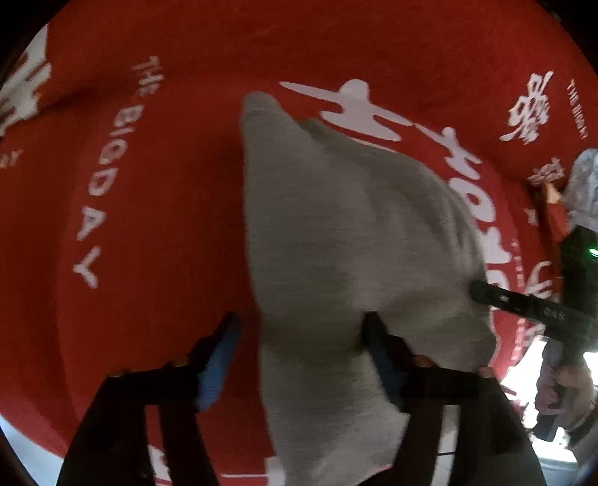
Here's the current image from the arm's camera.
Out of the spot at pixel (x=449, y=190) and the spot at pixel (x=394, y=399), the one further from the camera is the spot at pixel (x=449, y=190).
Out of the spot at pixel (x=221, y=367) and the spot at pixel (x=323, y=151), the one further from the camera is the spot at pixel (x=323, y=151).
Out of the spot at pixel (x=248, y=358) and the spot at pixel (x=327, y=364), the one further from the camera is the spot at pixel (x=248, y=358).
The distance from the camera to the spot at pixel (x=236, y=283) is 162 mm.
